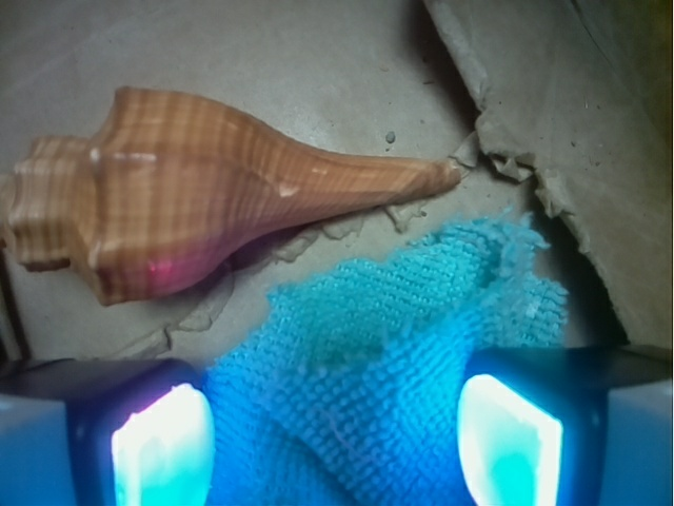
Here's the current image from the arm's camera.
closer one (the spot at x=54, y=193, the blue cloth near x=389, y=357) = The spot at x=54, y=193.
measured distance the spot at x=106, y=25 to the spot at x=395, y=333 = 3.4 inches.
deeper of the orange-brown seashell near x=190, y=196 and the spot at x=376, y=290 = The spot at x=376, y=290.
viewer distance to the spot at x=393, y=214 = 2.8 inches.
the spot at x=106, y=25 range from camera = 2.7 inches.
camera depth of the spot at x=594, y=89 = 3.1 inches.
